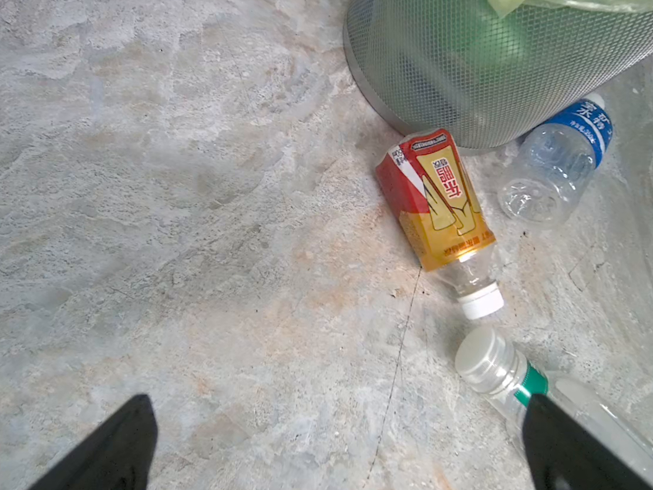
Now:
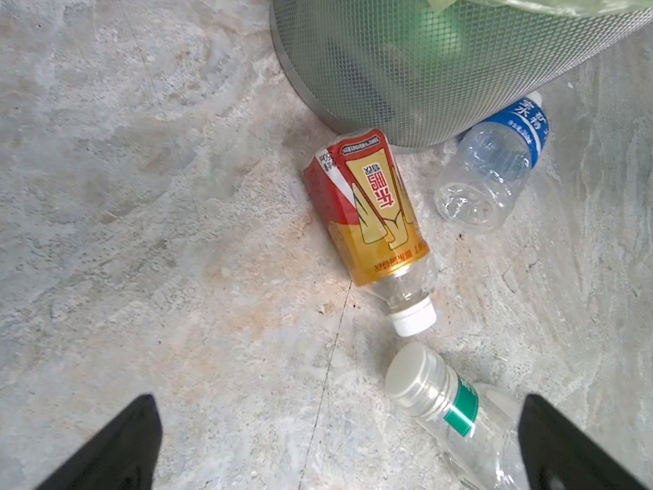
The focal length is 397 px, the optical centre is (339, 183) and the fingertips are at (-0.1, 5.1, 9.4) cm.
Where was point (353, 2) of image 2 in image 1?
[422, 16]
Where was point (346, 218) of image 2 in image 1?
[416, 207]
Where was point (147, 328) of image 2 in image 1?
[246, 298]
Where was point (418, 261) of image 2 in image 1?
[485, 248]
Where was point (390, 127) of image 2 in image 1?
[454, 129]
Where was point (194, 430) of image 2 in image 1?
[286, 388]
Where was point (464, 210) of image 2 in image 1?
[528, 207]
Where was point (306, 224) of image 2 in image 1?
[378, 217]
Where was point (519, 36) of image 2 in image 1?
[579, 34]
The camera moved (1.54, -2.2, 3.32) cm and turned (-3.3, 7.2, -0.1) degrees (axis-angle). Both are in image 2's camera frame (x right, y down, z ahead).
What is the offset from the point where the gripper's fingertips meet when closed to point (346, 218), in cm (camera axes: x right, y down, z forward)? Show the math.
Same point in image 1: (416, 207)
Lens distortion: small
With the camera's turn undone = (416, 207) rotated by (3.3, -7.2, 0.1) degrees = (365, 184)
Disparity in y = 184 - 218 = -34 px
Pixels from centre = 184 - 183 = 1 px
Depth = (focal length × move down - pixels from centre × move ahead) / disparity = (397 × (-2.2) - 1 × 3.32) / (-34) = (-873.4 - 3.32) / (-34) = -876.72 / (-34) = 25.8 cm
Right of the camera ≈ 0.4 cm
Down from the camera ≈ 2.1 cm
Offset = (right, down, depth) - fingertips = (0.4, 2.1, 25.8) - (-0.1, 5.1, 9.4) = (0.5, -3.0, 16.4) cm
Between the fingers? no
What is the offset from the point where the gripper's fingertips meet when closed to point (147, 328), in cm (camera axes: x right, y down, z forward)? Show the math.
Same point in image 1: (246, 298)
Lens distortion: small
With the camera's turn undone = (246, 298) rotated by (3.3, -7.2, 0.1) degrees = (193, 277)
Disparity in y = 277 - 328 = -51 px
Pixels from centre = 277 - 183 = 94 px
Depth = (focal length × move down - pixels from centre × move ahead) / disparity = (397 × (-2.2) - 94 × 3.32) / (-51) = (-873.4 - 312.08) / (-51) = -1185.48 / (-51) = 23.2 cm
Right of the camera ≈ -11.2 cm
Down from the camera ≈ 7.9 cm
Offset = (right, down, depth) - fingertips = (-11.2, 7.9, 23.2) - (-0.1, 5.1, 9.4) = (-11.1, 2.8, 13.8) cm
Between the fingers? no
